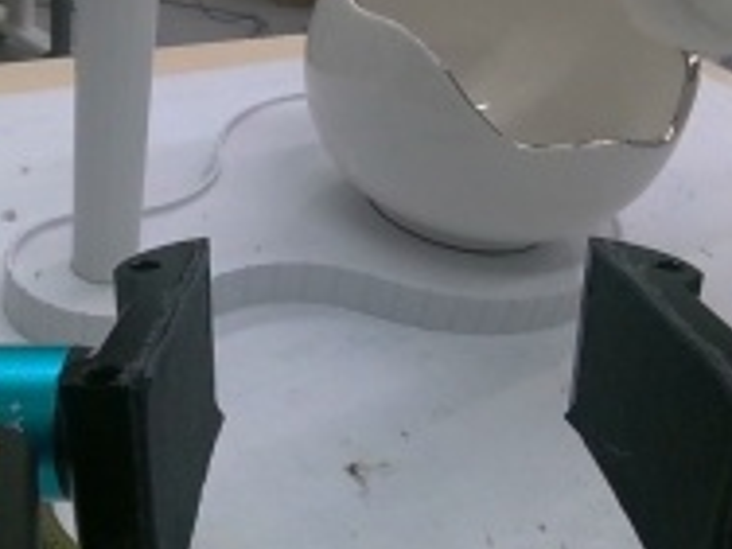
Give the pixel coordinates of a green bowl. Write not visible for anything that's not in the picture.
not visible
